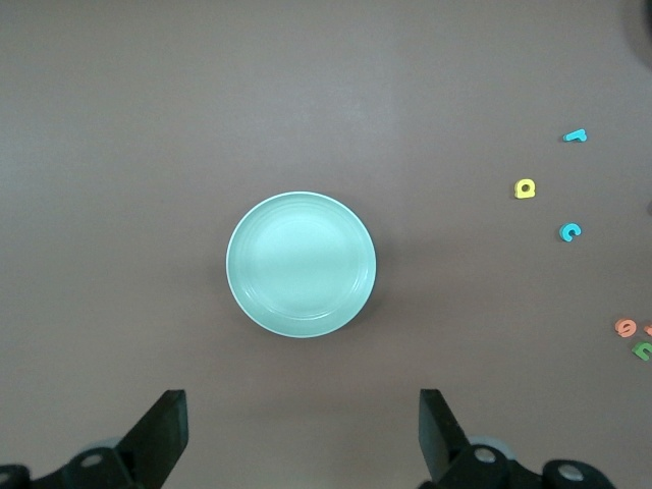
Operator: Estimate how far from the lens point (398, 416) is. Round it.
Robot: 59 cm
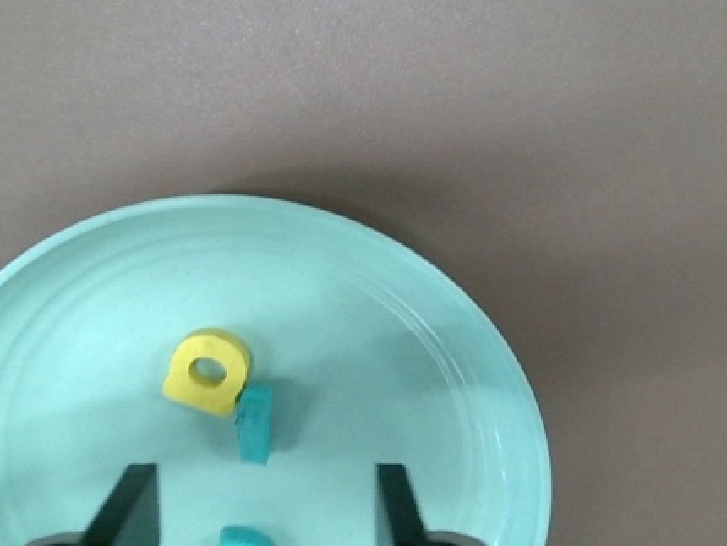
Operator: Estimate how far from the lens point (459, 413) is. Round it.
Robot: 21 cm
